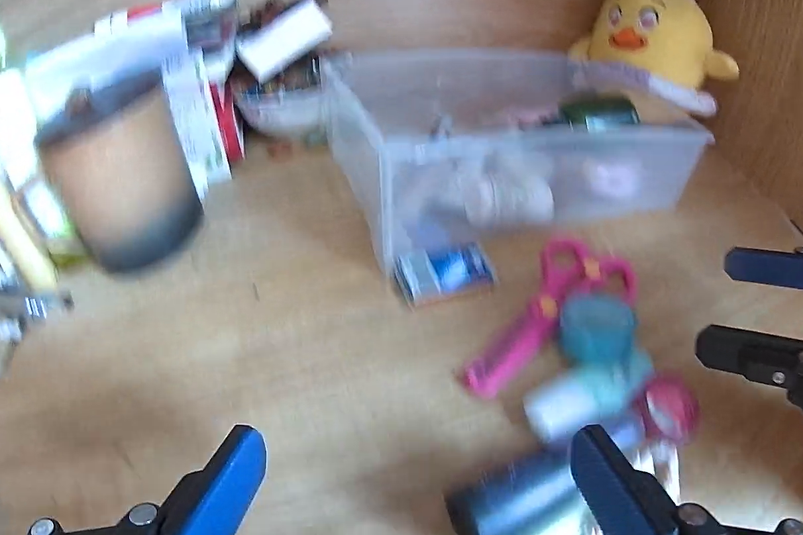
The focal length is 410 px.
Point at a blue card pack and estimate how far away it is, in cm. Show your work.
Location: (445, 275)
Edges: (393, 283), (488, 261)
Apparent span = √((488 - 393)² + (283 - 261)²) = 98 px
Real span ≈ 5.4 cm
Depth = focal length · real span / apparent span = 410 · 5.4 / 98 = 22.6 cm
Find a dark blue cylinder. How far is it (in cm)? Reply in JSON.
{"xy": [511, 506], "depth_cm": 12.4}
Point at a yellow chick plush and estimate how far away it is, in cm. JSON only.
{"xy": [650, 36], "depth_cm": 28.7}
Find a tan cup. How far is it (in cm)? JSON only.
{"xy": [120, 175], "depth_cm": 16.8}
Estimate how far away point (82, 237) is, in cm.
18.9
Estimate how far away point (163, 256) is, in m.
0.221
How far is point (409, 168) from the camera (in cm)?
17.1
